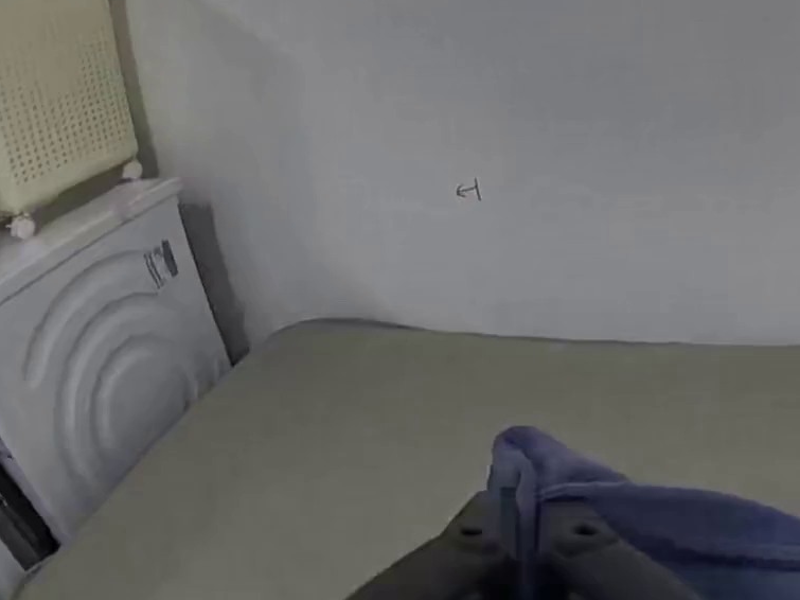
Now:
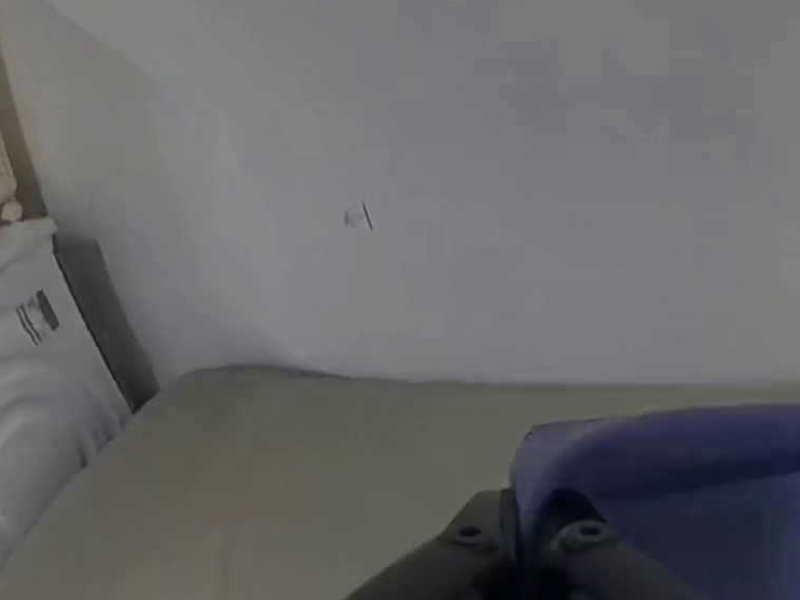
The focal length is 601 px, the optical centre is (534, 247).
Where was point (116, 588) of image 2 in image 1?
[246, 488]
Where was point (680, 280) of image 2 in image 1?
[729, 254]
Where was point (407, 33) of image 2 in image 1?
[526, 44]
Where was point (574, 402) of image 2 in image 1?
[638, 351]
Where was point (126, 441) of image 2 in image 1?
[239, 375]
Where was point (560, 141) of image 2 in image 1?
[642, 137]
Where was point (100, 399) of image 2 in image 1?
[204, 345]
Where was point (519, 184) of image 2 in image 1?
[607, 170]
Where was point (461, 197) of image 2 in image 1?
[558, 178]
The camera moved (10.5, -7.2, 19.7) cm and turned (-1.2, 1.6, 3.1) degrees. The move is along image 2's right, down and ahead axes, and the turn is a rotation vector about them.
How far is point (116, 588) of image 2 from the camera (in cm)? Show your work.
Match in image 1: (246, 488)
Lens distortion: too large to triangulate
Depth by eye ≈ 54.0 cm
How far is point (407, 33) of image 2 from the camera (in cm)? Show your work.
Match in image 1: (526, 44)
Lens distortion: too large to triangulate
Depth by eye ≈ 72.2 cm
